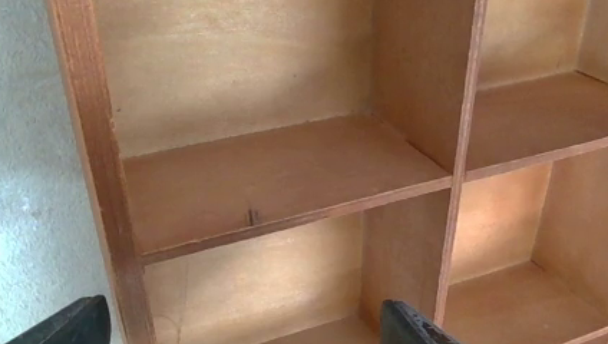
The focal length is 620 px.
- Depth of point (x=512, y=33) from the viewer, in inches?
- Point (x=512, y=33) lies at roughly 8.2 in from the camera.
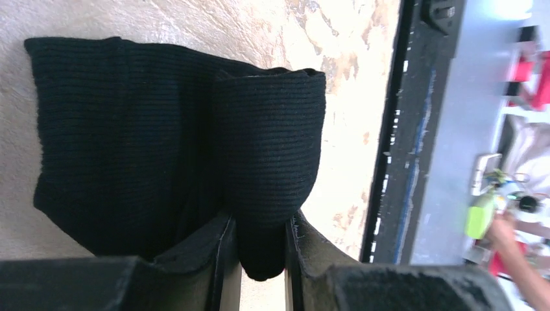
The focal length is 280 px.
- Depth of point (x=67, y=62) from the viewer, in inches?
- Point (x=67, y=62) lies at roughly 3.4 in from the camera.
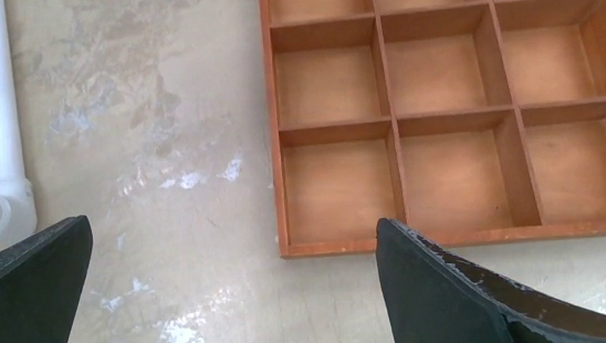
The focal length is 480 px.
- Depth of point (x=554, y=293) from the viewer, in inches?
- Point (x=554, y=293) lies at roughly 14.3 in from the camera.
